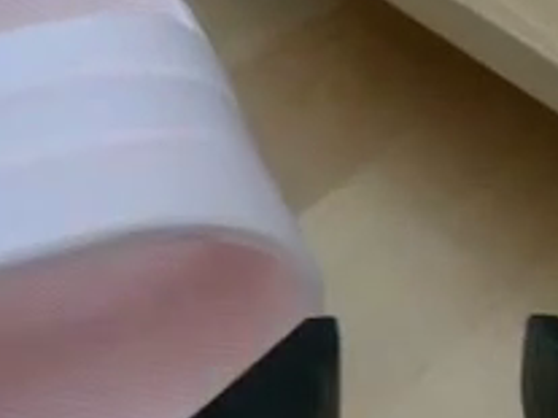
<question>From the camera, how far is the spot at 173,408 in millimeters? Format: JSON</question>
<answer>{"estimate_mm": 166}</answer>
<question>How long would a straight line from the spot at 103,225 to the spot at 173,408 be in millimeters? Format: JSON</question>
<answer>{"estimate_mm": 53}</answer>
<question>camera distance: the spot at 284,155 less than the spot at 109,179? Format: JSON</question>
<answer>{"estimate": false}</answer>
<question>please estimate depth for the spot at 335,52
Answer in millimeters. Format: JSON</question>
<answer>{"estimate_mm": 250}</answer>
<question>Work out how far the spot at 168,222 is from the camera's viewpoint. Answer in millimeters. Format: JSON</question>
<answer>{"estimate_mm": 130}</answer>
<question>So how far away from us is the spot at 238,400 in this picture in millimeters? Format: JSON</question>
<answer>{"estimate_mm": 80}</answer>
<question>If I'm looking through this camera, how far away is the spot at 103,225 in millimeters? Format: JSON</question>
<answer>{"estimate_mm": 127}</answer>
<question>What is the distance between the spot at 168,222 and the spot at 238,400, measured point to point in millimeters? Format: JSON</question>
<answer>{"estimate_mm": 53}</answer>
